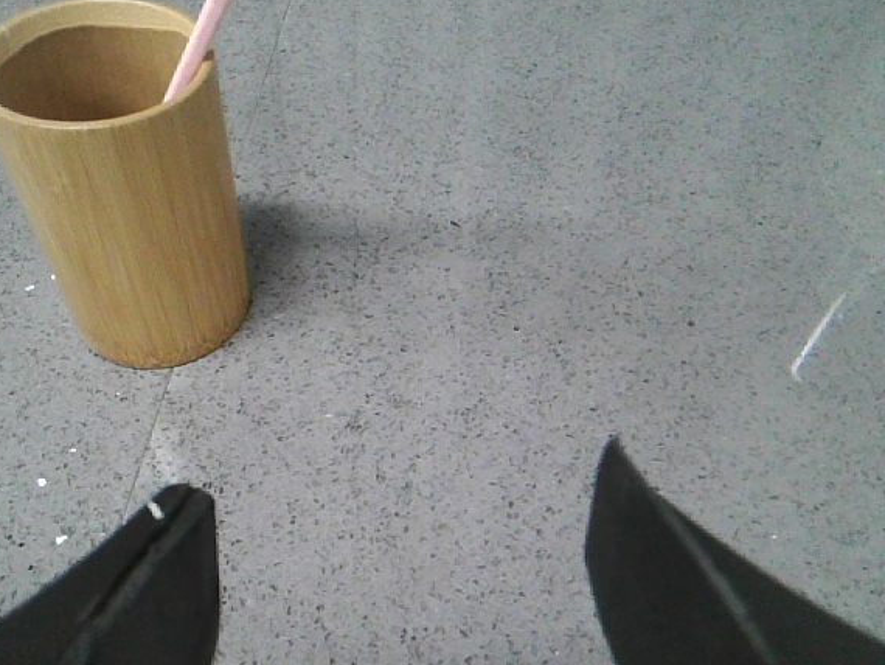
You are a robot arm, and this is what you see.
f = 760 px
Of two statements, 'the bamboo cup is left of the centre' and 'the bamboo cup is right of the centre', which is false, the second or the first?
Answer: The second
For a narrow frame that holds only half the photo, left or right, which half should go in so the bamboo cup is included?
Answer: Left
